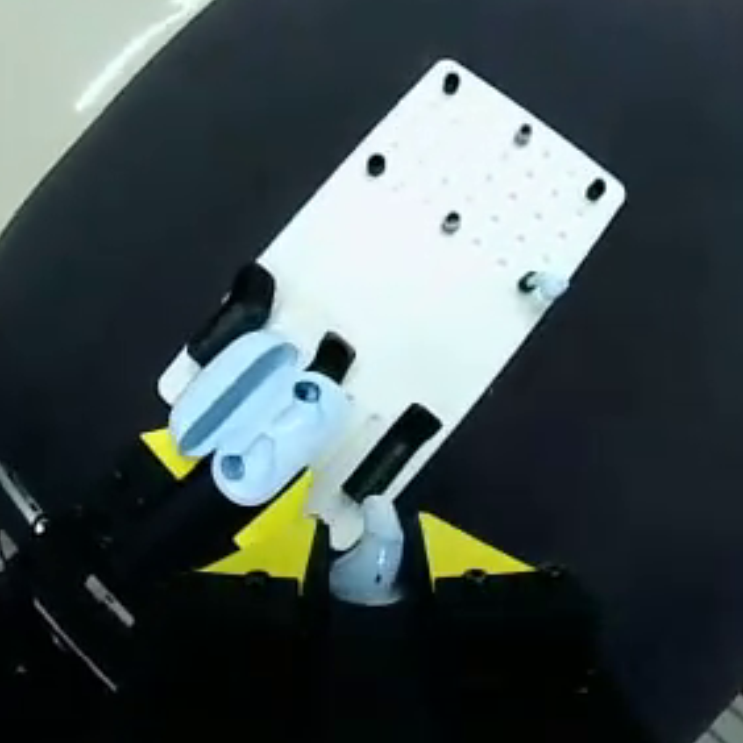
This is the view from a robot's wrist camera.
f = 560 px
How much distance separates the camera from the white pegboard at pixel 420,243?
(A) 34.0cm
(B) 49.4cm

A

